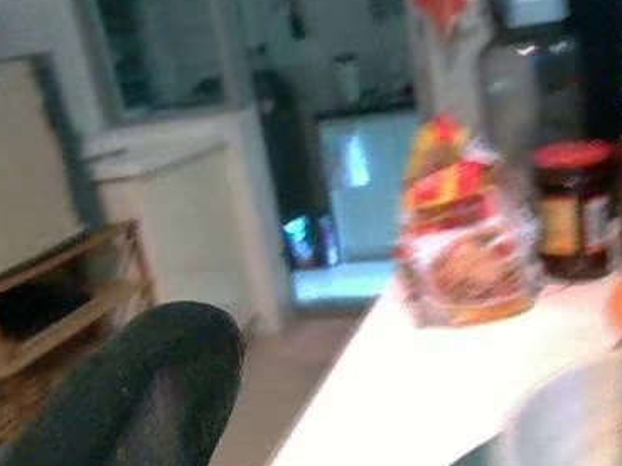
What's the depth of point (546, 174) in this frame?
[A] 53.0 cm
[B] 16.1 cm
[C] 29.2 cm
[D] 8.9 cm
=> A
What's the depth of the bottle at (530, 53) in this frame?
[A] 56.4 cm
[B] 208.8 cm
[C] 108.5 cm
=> A
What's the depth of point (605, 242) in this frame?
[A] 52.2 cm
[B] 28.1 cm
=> A
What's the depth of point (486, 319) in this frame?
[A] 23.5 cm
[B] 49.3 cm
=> B
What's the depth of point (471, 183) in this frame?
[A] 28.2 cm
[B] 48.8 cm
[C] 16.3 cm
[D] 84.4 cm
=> B
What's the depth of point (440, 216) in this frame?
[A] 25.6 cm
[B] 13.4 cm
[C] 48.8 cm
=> C
